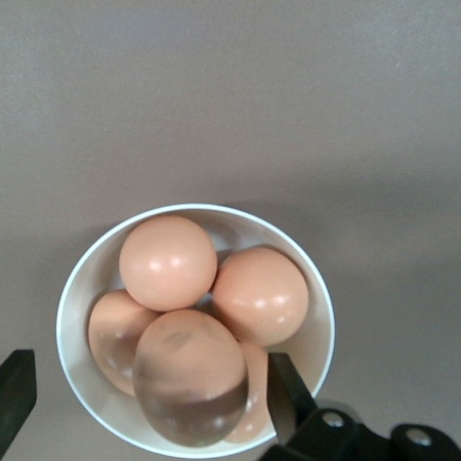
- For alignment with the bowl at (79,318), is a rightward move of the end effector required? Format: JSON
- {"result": false}
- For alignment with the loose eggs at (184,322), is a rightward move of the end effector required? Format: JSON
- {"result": true}
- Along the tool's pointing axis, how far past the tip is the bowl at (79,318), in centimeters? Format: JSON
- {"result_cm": 2.2}
